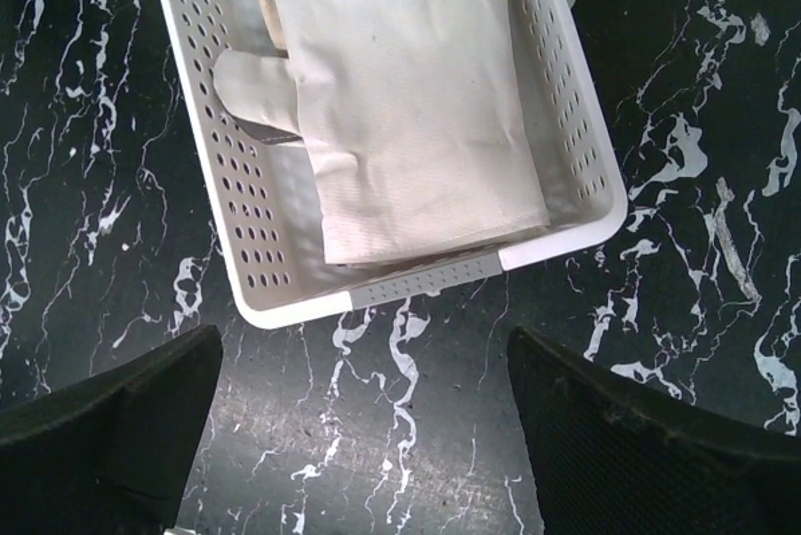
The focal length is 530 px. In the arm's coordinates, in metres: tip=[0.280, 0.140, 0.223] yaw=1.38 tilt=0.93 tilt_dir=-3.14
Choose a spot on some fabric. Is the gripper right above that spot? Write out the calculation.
Fabric: pixel (397, 74)
Where the gripper would land: (446, 309)
Offset right in the picture ≈ -0.022 m
Offset up in the picture ≈ 0.138 m
Picture right, in the arm's axes = (cos(yaw), sin(yaw)) = (cos(1.38), sin(1.38)) = (0.190, 0.982)
Picture up, in the arm's axes = (-sin(yaw), cos(yaw)) = (-0.982, 0.190)
Move = offset right × picture right + offset up × picture up = -0.022 × (0.190, 0.982) + 0.138 × (-0.982, 0.190) = (-0.140, 0.005) m
New position = tip + move = (0.280, 0.140) + (-0.140, 0.005) = (0.140, 0.145) m
Length of the move = √((-0.140)² + 0.005²) = 0.140 m
Lined up (within 0.02 m)? 0.140 ≥ 0.02, so no
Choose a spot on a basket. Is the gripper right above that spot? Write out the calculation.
Basket: pixel (263, 197)
Where the gripper would land: (446, 309)
Offset right in the picture ≈ -0.117 m
Offset up in the picture ≈ 0.074 m
Picture right, in the arm's axes = (cos(yaw), sin(yaw)) = (cos(1.38), sin(1.38)) = (0.190, 0.982)
Picture up, in the arm's axes = (-sin(yaw), cos(yaw)) = (-0.982, 0.190)
Move = offset right × picture right + offset up × picture up = -0.117 × (0.190, 0.982) + 0.074 × (-0.982, 0.190) = (-0.095, -0.101) m
New position = tip + move = (0.280, 0.140) + (-0.095, -0.101) = (0.185, 0.039) m
Length of the move = √((-0.095)² + (-0.101)²) = 0.139 m
Lined up (within 0.02 m)? 0.139 ≥ 0.02, so no
